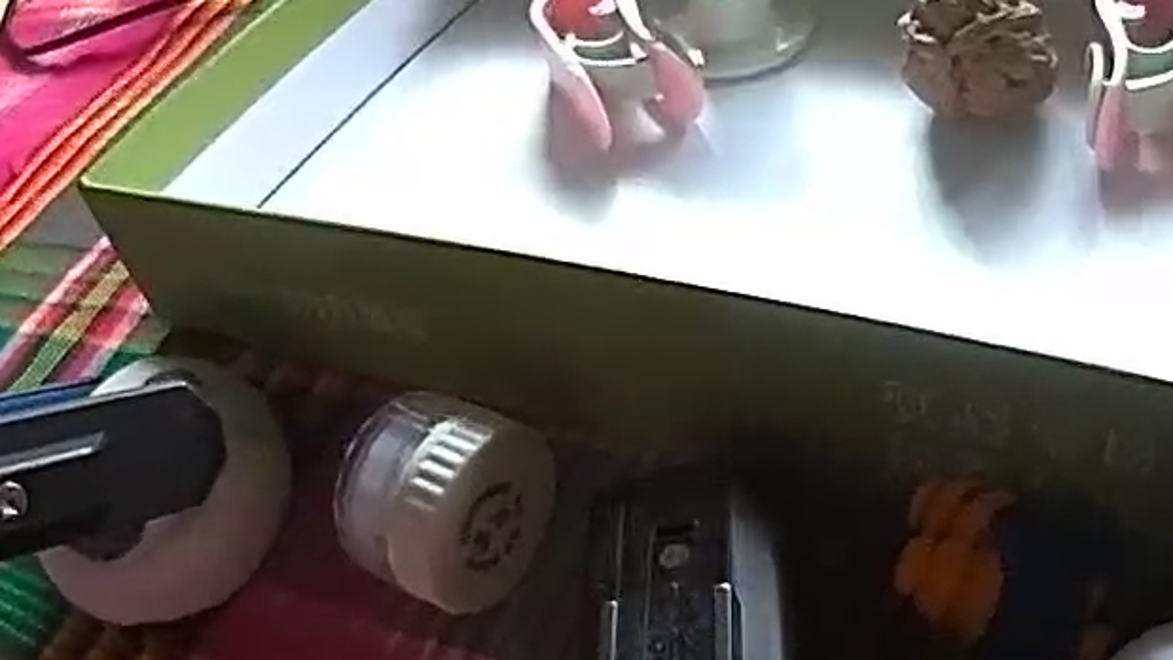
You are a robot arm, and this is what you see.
If the camera image were flipped horizontally, on which side of the white ribbed cap @ 448,499 would the walnut appear, right or left?
Answer:
left
If the white ribbed cap @ 448,499 got shoved away from the walnut, would it move to the right from the camera's view?
Answer:
no
